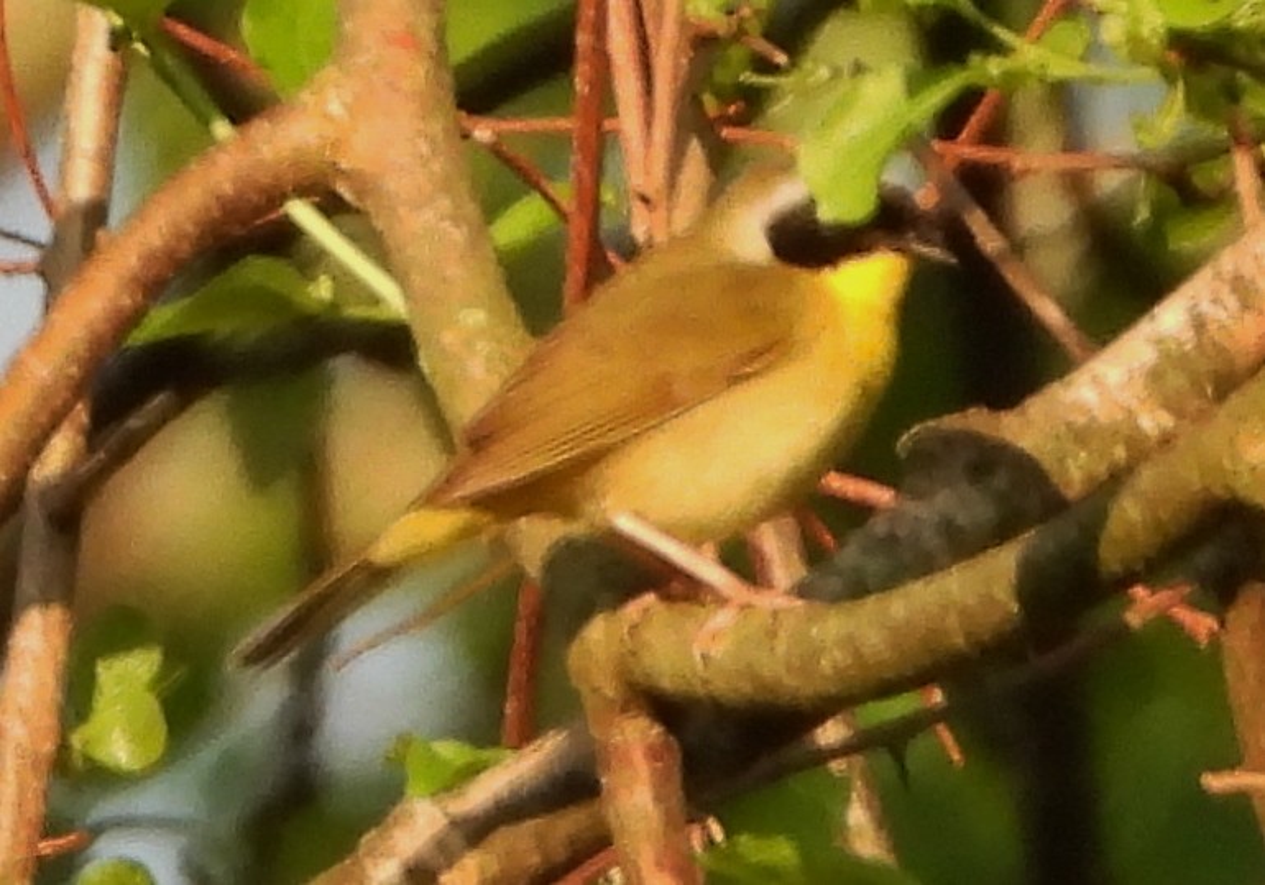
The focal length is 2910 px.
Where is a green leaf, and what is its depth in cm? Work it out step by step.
Location: (235, 302)
Endpoints: (128, 337), (316, 286)
Apparent size = √((316 - 128)² + (337 - 286)²) = 195 px
Actual size ≈ 3.0 cm
Depth = focal length × actual size / apparent size = 2910 × 3.0 / 195 = 44.8 cm
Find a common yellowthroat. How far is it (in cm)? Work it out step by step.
Location: (669, 393)
Endpoints: (235, 654), (920, 240)
Apparent size = √((920 - 235)² + (654 - 240)²) = 800 px
Actual size ≈ 11.6 cm
Depth = focal length × actual size / apparent size = 2910 × 11.6 / 800 = 42.2 cm
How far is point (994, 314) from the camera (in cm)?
54.7
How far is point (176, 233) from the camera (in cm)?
41.2
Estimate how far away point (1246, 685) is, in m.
0.297
